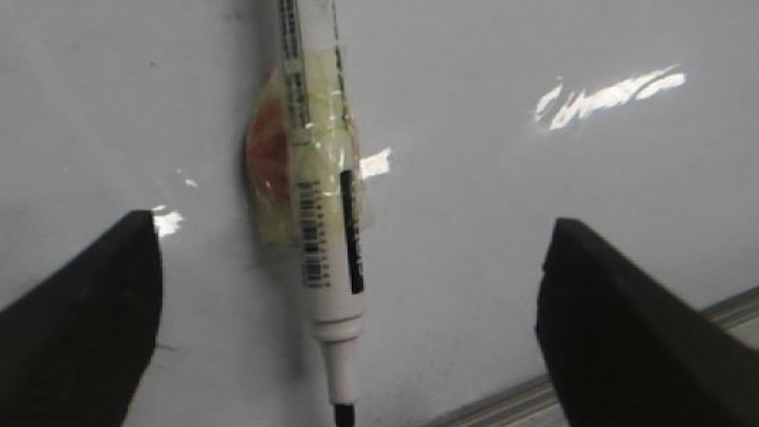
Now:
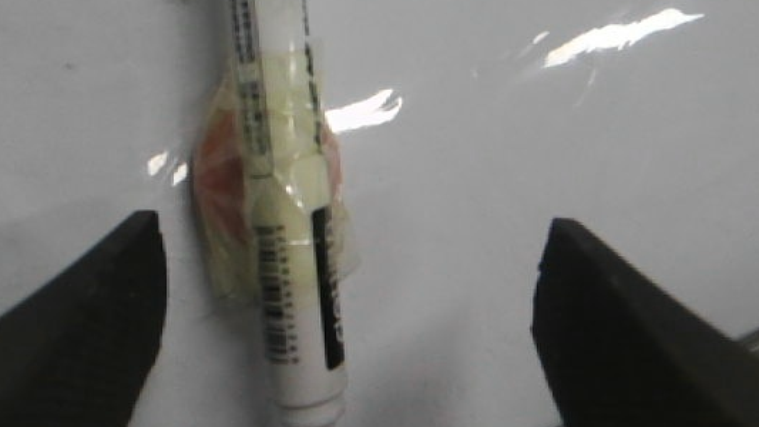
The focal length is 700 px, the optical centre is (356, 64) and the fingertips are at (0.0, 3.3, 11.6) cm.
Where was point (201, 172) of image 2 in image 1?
[252, 146]
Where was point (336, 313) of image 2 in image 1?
[358, 252]
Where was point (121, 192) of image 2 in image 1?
[189, 162]
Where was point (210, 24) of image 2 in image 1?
[257, 36]
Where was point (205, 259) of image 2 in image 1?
[253, 216]
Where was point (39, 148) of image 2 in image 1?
[128, 126]
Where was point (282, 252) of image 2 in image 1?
[318, 201]
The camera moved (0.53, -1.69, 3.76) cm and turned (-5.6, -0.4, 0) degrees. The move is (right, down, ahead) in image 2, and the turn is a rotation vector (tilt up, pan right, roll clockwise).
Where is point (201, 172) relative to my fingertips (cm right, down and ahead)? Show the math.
In image 1: (252, 146)
Lens distortion: small
Without the rotation = (252, 146) rotated by (5.6, 0.4, 0) degrees = (258, 77)
Disparity in y = 77 − 172 = -95 px
Pixels from centre = 77 − 64 = 13 px
Depth = (focal length × move down − pixels from centre × move ahead) / disparity = (700 × (-1.69) − 13 × 3.76) / (-95) = (-1183 − 48.88) / (-95) = -1231.88 / (-95) = 13.0 cm
Right of the camera = (x − centre x) × depth / focal length = (201 − 356) × 13.0 / 700 = -2.9 cm
Down from the camera = (y − centre y) × depth / focal length = (172 − 64) × 13.0 / 700 = 2.0 cm
Offset = (right, down, depth) − fingertips = (-2.9, 2.0, 13.0) − (0.0, 3.3, 11.6) = (-2.9, -1.3, 1.4) cm
Between the fingers? no
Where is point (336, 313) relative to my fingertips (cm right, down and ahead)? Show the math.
In image 1: (358, 252)
Lens distortion: small
Without the rotation = (358, 252) rotated by (5.6, 0.4, 0) degrees = (363, 180)
Disparity in y = 180 − 313 = -133 px
Pixels from centre = 180 − 64 = 116 px
Depth = (focal length × move down − pixels from centre × move ahead) / disparity = (700 × (-1.69) − 116 × 3.76) / (-133) = (-1183 − 436.16) / (-133) = -1619.16 / (-133) = 12.2 cm
Right of the camera = (x − centre x) × depth / focal length = (336 − 356) × 12.2 / 700 = -0.3 cm
Down from the camera = (y − centre y) × depth / focal length = (313 − 64) × 12.2 / 700 = 4.3 cm
Offset = (right, down, depth) − fingertips = (-0.3, 4.3, 12.2) − (0.0, 3.3, 11.6) = (-0.3, 1.0, 0.6) cm
Between the fingers? maybe
